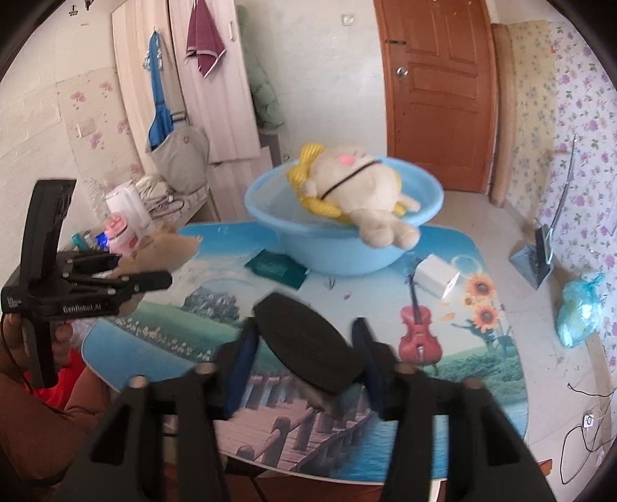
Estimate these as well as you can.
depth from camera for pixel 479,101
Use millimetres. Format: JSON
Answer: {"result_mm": 1037}
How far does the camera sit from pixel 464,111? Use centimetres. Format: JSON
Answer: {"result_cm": 113.4}
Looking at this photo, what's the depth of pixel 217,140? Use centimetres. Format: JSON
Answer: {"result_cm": 91.3}
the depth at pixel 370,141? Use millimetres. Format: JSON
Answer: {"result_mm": 1470}
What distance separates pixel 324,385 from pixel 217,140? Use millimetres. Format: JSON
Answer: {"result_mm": 1094}
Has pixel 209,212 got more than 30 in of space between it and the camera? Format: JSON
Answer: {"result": true}
